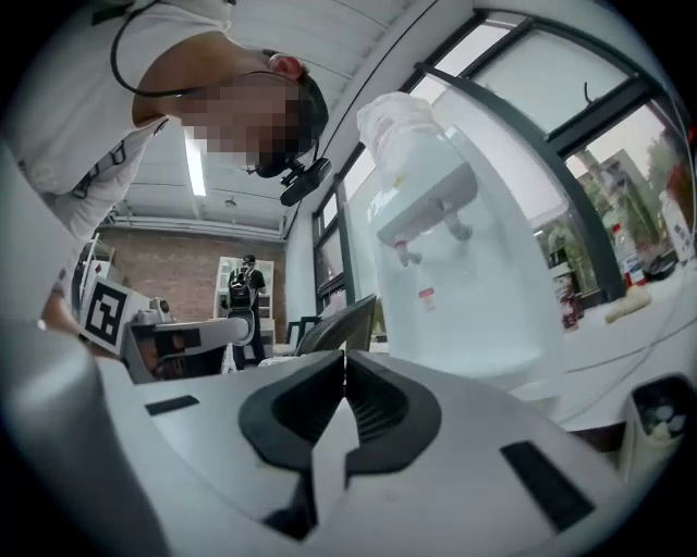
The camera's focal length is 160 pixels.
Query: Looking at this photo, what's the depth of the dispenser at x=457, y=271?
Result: ~0.250 meters
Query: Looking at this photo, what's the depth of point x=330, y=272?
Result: ~2.310 meters
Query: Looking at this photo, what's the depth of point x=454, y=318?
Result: ~0.246 meters
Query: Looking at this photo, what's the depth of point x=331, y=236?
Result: ~2.361 meters
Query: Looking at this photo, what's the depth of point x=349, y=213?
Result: ~1.927 meters
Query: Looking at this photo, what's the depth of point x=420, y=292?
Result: ~0.312 meters
